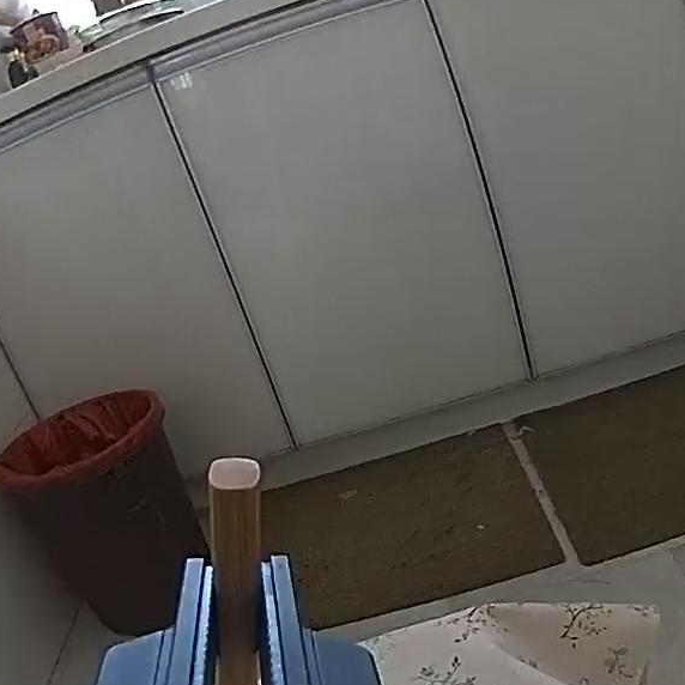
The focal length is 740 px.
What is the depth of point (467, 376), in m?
1.14
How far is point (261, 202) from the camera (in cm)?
104.3
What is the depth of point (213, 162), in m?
1.02
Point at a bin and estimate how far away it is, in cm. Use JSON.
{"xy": [95, 483], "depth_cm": 93.7}
